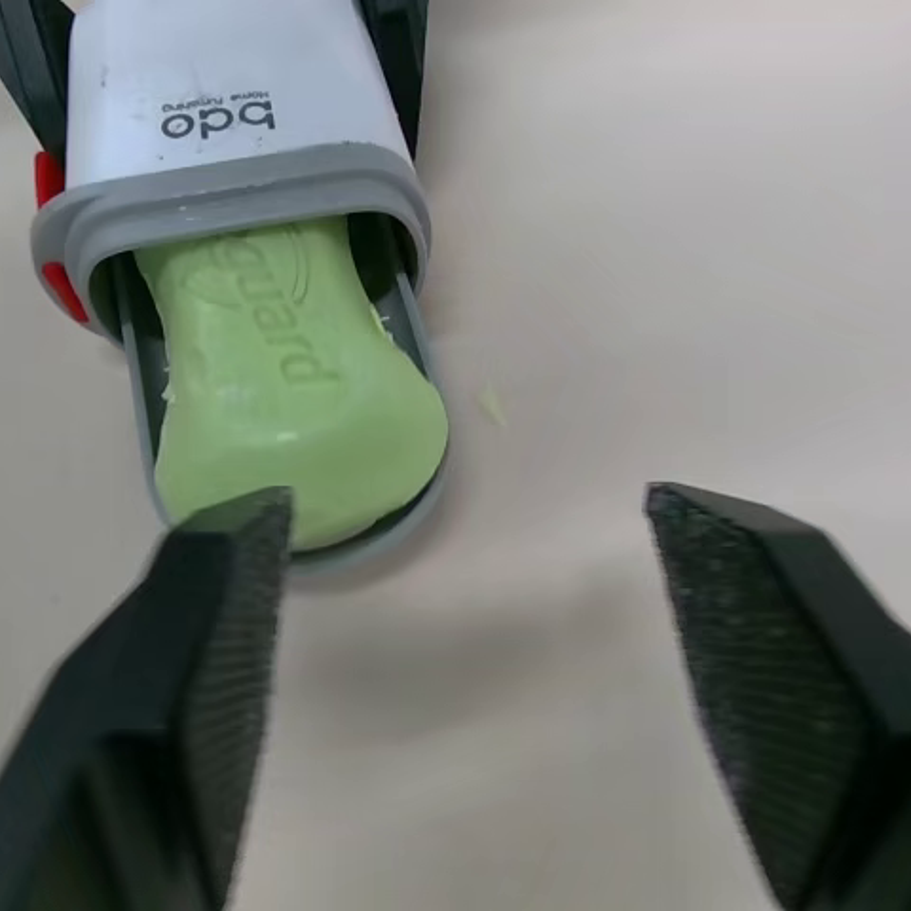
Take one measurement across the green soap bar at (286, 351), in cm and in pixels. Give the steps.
True span ≈ 5.6 cm
Edge pixels: (269, 229), (315, 546)
Span in the image = sqrt((315 - 269)^2 + (546 - 229)^2) = 320 px
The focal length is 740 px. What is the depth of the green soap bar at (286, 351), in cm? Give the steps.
Depth = focal length * true span / span in the image = 740 * 5.6 / 320 = 12.9 cm
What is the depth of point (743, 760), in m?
0.08
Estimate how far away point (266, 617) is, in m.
0.10
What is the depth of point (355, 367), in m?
0.12
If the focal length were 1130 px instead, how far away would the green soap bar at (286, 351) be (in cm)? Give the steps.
Depth = focal length * true span / span in the image = 1130 * 5.6 / 320 = 19.8 cm
